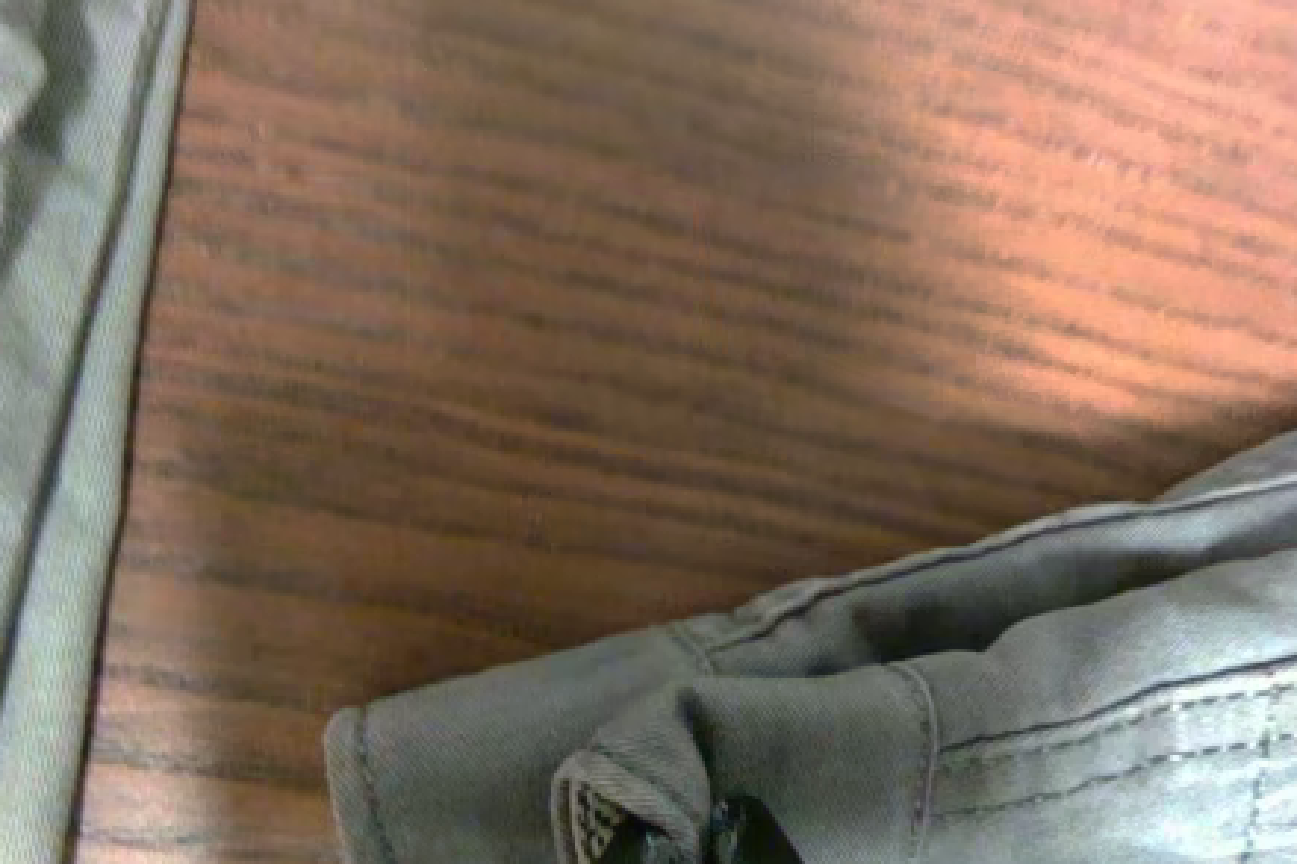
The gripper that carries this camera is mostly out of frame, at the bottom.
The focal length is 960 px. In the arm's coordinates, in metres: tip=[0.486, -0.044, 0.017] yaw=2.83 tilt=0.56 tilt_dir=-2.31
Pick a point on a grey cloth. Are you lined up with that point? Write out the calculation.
Grey cloth: at (1180, 753)
Spot straight below the gripper: (644, 788)
Error right in the image ≈ 0.067 m
Error up in the image ≈ 0.004 m
Image right, in the arm's axes = (cos(yaw), sin(yaw)) = (cos(2.83), sin(2.83)) = (-0.952, 0.307)
Image up, in the arm's axes = (-sin(yaw), cos(yaw)) = (-0.307, -0.952)
Move = error right × image right + error up × image up = 0.067 × (-0.952, 0.307) + 0.004 × (-0.307, -0.952) = (-0.065, 0.017) m
Goal = tip + move = (0.486, -0.044) + (-0.065, 0.017) = (0.421, -0.027) m
Length of the move = √((-0.065)² + 0.017²) = 0.067 m
Lined up (within 0.02 m)? 0.067 ≥ 0.02, so no
